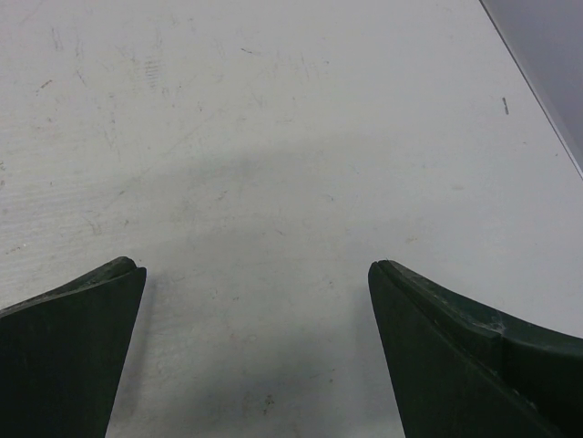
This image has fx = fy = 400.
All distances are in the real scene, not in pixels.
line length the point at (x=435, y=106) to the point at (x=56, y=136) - 21.2 cm
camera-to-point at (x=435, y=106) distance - 24.5 cm
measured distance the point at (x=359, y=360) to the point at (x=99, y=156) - 15.2 cm
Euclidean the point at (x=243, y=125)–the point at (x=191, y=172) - 3.9 cm
